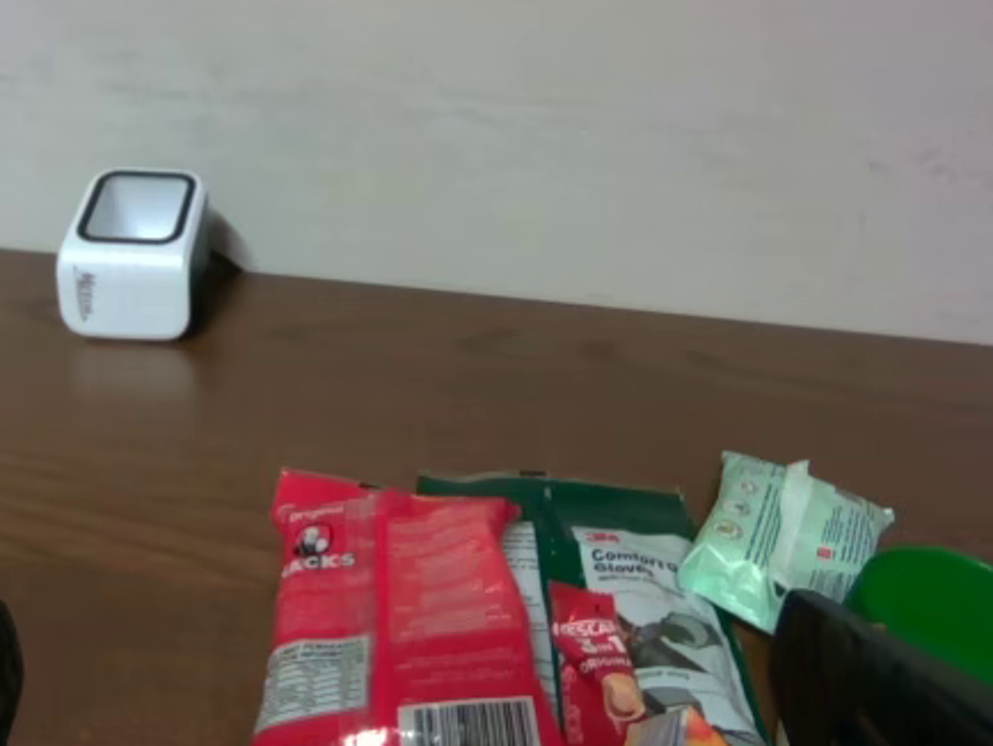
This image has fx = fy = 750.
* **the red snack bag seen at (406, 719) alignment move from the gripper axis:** 0.6 cm to the right / 12.2 cm down.
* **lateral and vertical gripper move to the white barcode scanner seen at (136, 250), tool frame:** 16.8 cm to the left / 4.7 cm down.
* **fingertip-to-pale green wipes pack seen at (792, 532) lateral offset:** 18.4 cm to the right.
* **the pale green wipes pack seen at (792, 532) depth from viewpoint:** 33.7 cm.
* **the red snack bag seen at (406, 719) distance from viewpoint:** 23.7 cm.
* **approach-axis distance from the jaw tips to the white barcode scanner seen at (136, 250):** 41.1 cm.
